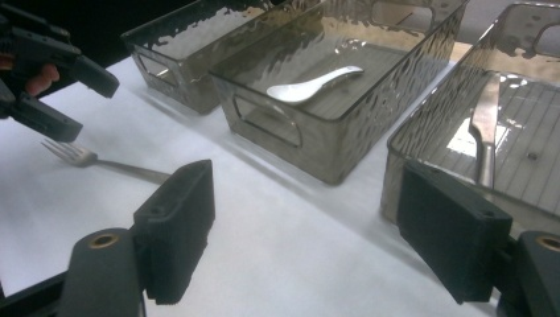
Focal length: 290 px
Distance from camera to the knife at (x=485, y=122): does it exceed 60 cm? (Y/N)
N
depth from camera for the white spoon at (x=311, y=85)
34.5 cm
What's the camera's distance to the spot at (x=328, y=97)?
34.7 cm
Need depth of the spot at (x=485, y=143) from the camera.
26.5 cm
